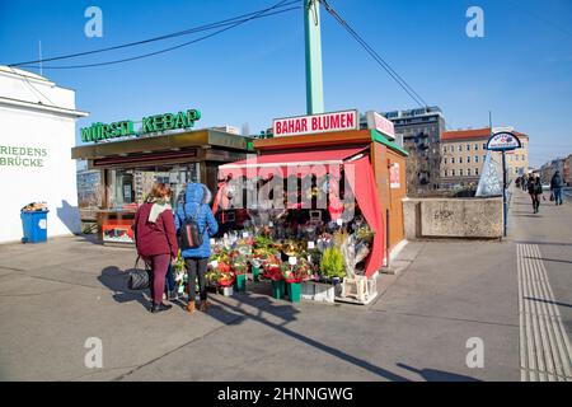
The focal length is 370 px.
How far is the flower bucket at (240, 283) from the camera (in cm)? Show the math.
Edge pixels: (241, 273), (239, 292)
True size ≈ 31.1 cm
Size in the image = √((241 - 239)² + (292 - 273)²) = 19 px
Distance = focal length · true size / size in the image = 370 · 31.1 / 19 = 605.6 cm
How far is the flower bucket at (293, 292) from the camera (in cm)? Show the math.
Edge pixels: (294, 281), (294, 302)
True size ≈ 32.1 cm
Size in the image = 302 - 281 = 21 px
Distance = focal length · true size / size in the image = 370 · 32.1 / 21 = 565.6 cm
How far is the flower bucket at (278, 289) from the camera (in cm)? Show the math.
Edge pixels: (278, 280), (278, 299)
True size ≈ 29.7 cm
Size in the image = 299 - 280 = 19 px
Distance = focal length · true size / size in the image = 370 · 29.7 / 19 = 578.4 cm
